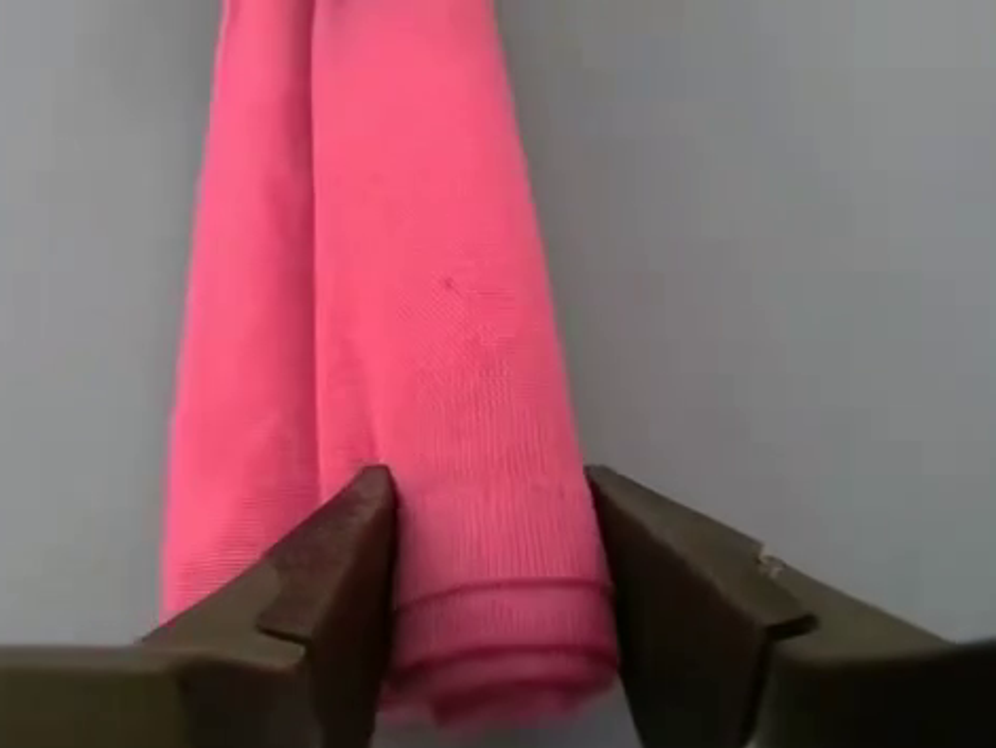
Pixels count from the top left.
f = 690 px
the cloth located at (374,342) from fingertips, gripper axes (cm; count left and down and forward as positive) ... [+1.7, -2.4, +1.1]
